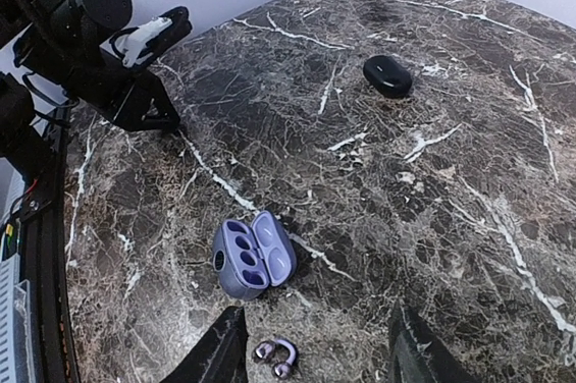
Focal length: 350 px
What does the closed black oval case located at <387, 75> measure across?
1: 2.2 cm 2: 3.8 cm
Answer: 2: 3.8 cm
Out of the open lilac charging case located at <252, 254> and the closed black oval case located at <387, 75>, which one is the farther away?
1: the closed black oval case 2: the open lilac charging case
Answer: 1: the closed black oval case
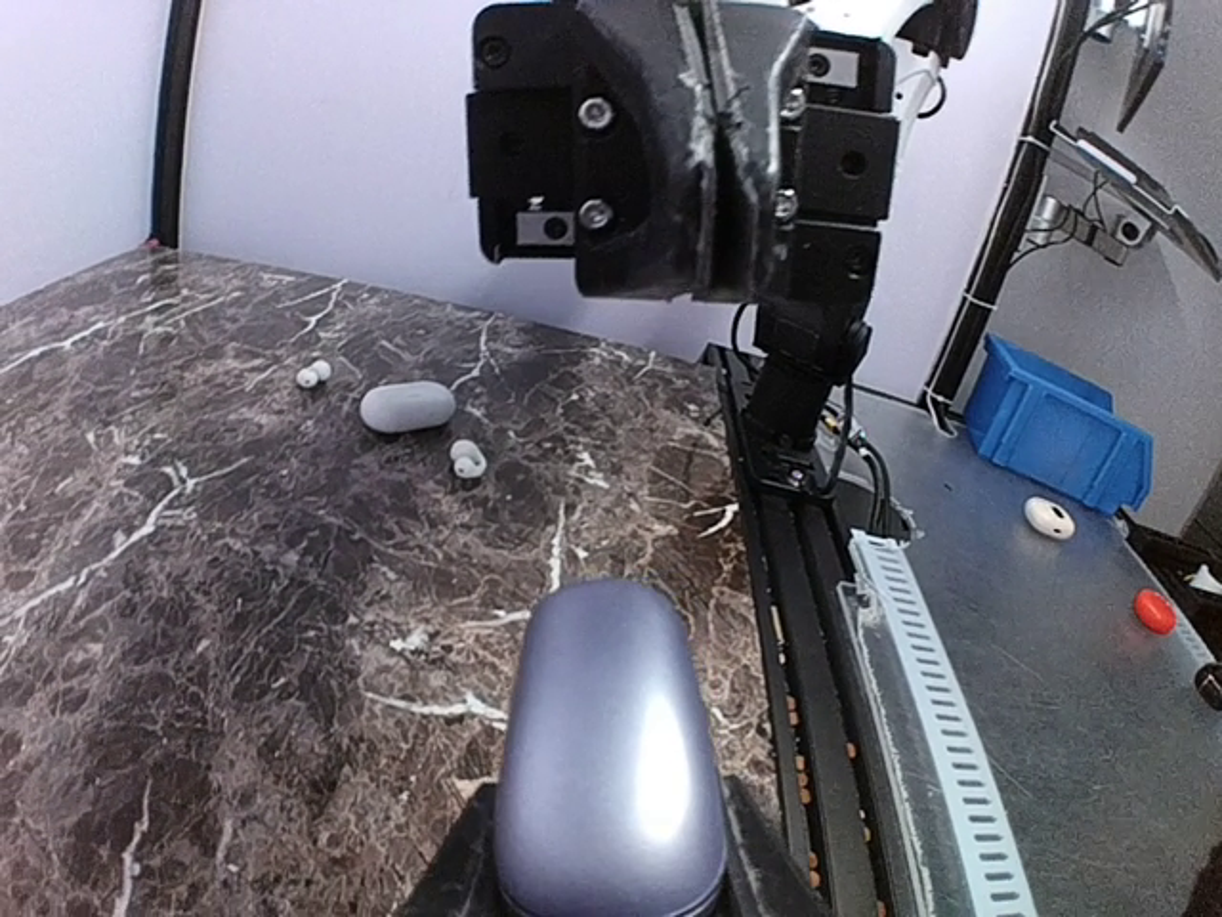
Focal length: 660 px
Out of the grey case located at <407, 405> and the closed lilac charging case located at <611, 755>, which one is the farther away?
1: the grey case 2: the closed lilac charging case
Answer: 1: the grey case
